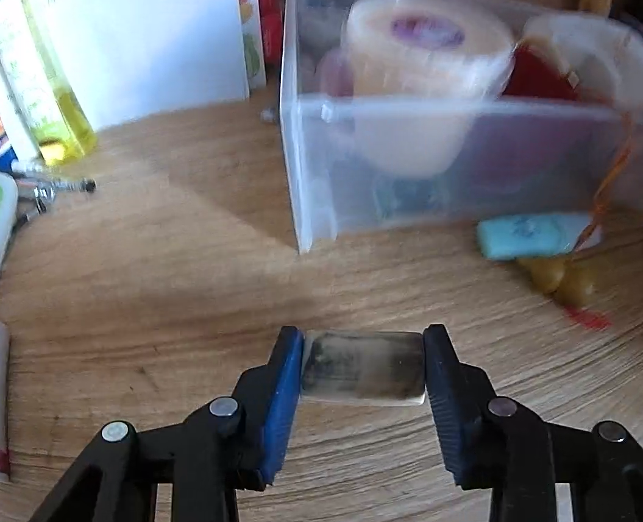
From the camera's viewpoint, is pixel (445,423) closer in than pixel (287,38)?
(A) No (B) Yes

B

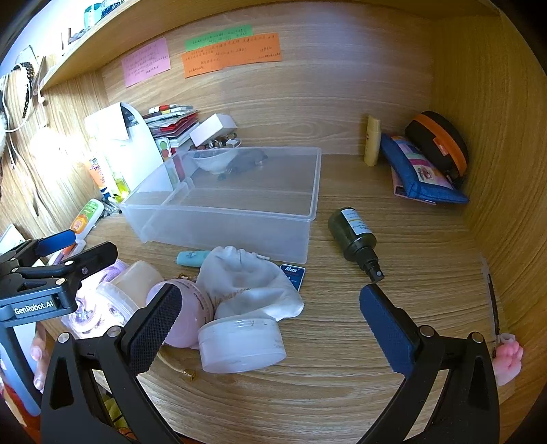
From the camera's viewpoint, is pixel (208,169) closer in than pixel (161,297)?
(A) Yes (B) No

B

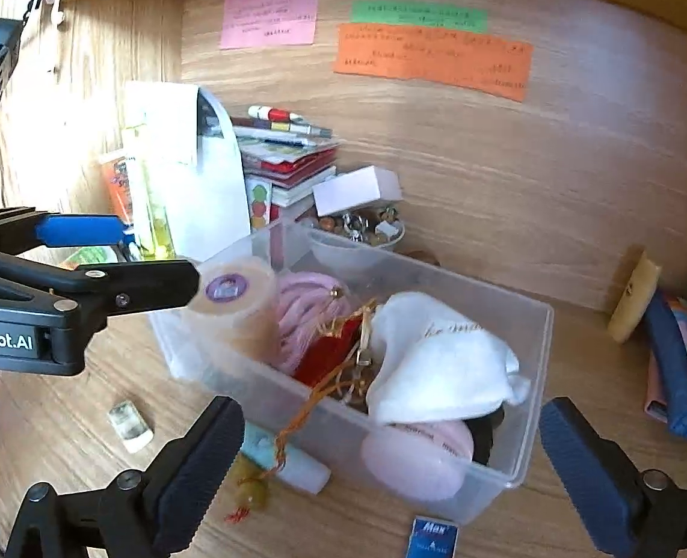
From the camera's viewpoint, is pixel (561,275) closer in than pixel (634,323)?
(A) No (B) Yes

A

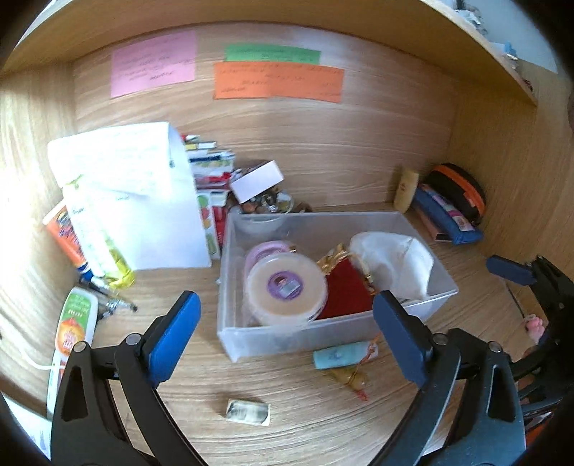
From the camera's viewpoint, is pixel (185,93) closer in than pixel (454,239)?
(A) Yes (B) No

A

